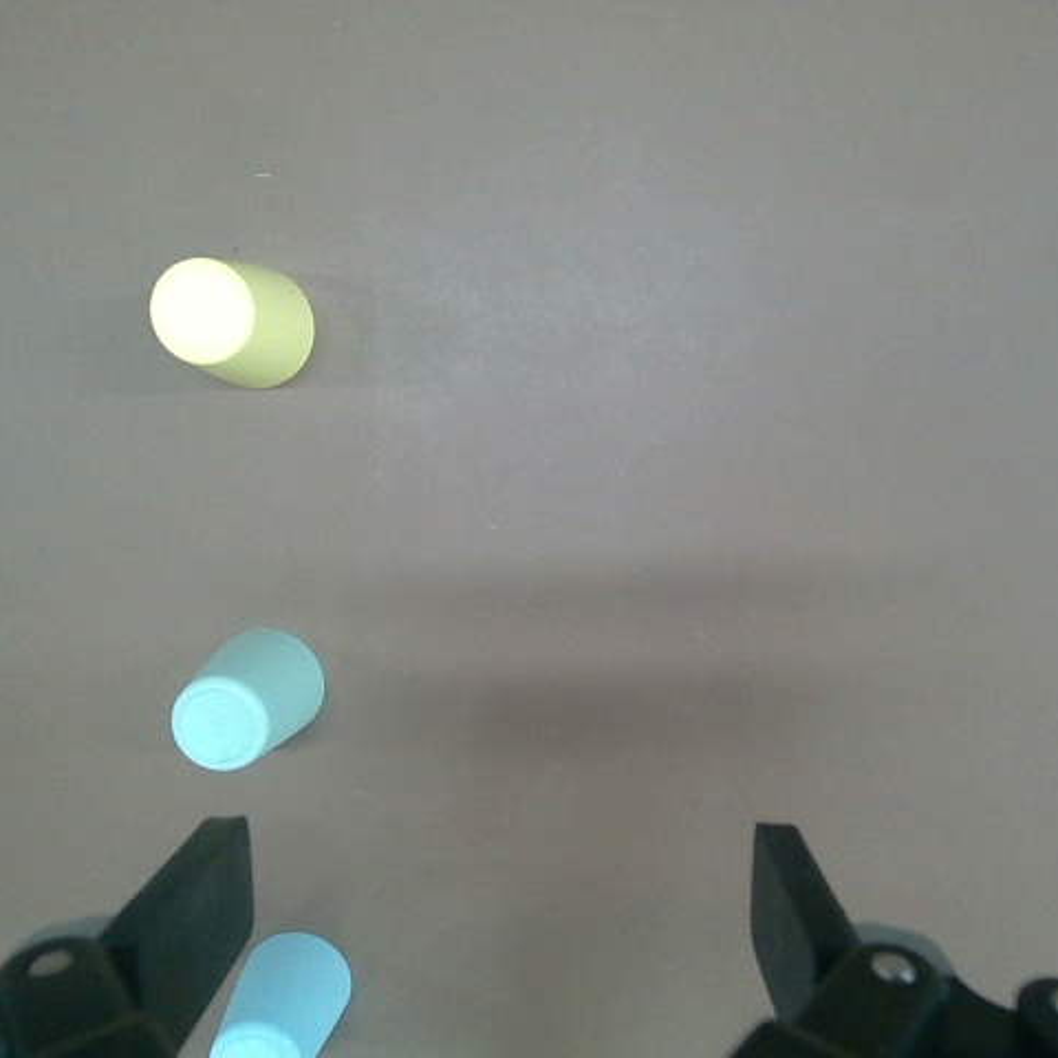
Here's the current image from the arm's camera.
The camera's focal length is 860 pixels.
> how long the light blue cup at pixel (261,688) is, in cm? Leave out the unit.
10.0
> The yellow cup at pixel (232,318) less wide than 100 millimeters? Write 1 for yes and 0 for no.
1
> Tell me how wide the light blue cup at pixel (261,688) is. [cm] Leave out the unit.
6.6
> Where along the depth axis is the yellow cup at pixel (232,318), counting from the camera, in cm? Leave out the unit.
45.4
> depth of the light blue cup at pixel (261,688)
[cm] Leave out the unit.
49.7
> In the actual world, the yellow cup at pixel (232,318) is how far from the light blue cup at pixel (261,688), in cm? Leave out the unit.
21.0
